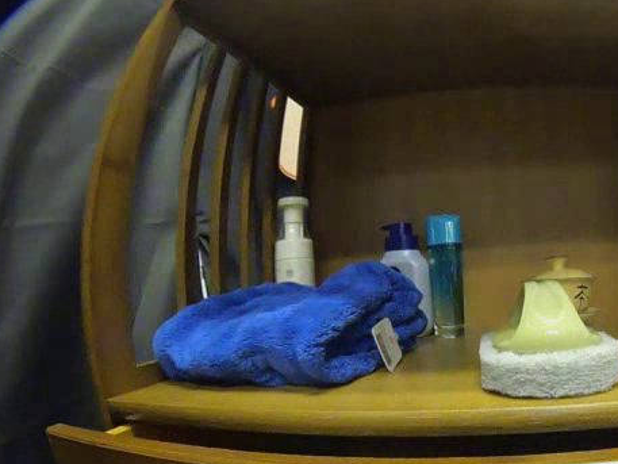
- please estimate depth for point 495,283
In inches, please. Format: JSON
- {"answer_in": 19.9}
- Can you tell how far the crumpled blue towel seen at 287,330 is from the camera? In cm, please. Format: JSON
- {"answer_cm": 25.2}
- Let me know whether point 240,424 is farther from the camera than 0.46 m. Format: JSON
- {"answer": false}
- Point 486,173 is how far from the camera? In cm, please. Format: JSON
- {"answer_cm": 53.5}
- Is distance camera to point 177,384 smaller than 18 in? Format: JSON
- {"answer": true}
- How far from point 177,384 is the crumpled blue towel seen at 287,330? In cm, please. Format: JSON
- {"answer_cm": 12.2}
